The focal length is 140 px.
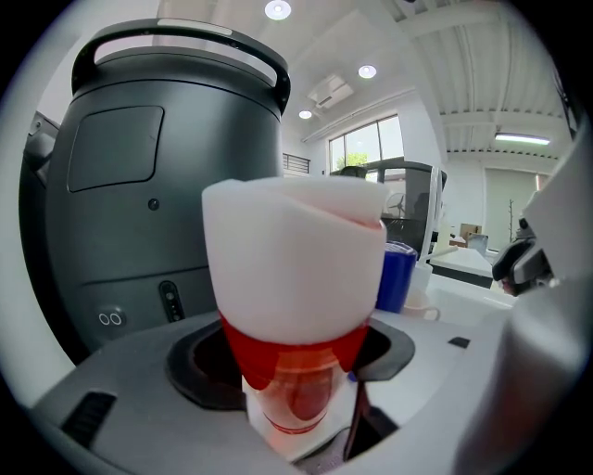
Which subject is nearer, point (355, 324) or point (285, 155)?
point (355, 324)

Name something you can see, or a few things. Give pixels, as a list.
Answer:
- red bottle (295, 278)

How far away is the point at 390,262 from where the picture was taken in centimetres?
9.3

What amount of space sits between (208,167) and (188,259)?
13.7 centimetres

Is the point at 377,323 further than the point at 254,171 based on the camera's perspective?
No

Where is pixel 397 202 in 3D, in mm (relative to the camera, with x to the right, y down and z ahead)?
(600, -209, 687)

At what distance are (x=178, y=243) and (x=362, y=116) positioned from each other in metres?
6.37

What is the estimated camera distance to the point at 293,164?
588.3cm

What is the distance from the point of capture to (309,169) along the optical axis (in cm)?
645.3

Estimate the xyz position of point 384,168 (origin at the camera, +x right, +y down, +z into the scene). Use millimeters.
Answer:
(490, -376, 622)

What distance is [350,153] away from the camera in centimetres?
493.8

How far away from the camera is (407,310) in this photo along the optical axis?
5.64 inches

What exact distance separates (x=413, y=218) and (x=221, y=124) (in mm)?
1009

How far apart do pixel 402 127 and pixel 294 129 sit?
14.175ft

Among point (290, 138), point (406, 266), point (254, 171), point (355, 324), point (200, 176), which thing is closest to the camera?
point (355, 324)

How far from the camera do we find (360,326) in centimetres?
6.8

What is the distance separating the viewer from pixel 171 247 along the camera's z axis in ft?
0.52

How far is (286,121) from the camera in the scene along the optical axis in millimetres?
4906
